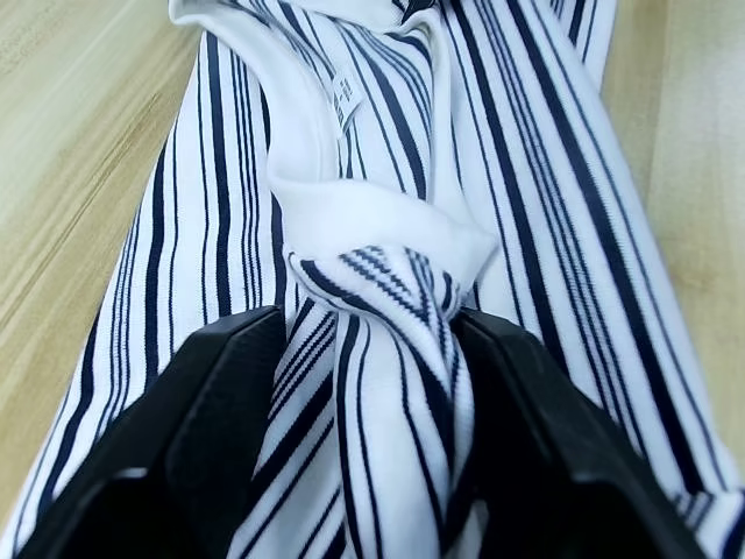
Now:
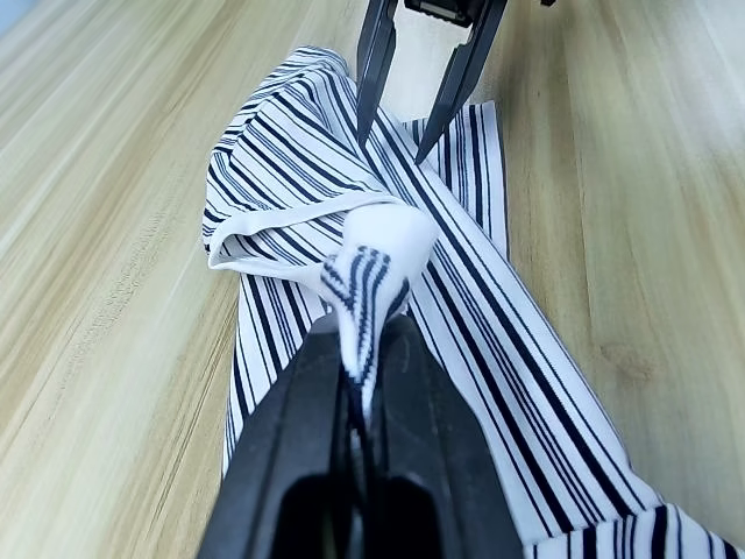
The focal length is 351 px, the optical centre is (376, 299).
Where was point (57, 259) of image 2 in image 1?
out of view
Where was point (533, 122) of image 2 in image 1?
out of view
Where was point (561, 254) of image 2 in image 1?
[626, 118]
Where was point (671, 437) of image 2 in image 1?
[720, 364]
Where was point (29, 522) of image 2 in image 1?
out of view
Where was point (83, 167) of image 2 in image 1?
out of view
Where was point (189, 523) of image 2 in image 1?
[31, 366]
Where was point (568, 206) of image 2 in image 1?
[646, 63]
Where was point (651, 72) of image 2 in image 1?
out of view
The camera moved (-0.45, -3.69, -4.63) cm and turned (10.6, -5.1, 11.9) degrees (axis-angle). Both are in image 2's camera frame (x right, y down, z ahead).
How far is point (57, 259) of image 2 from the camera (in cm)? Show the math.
Match in image 1: out of view, so can't triangulate
Depth ~ 26.4 cm
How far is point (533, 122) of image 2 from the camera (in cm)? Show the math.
Match in image 1: out of view, so can't triangulate
Depth ~ 22.3 cm
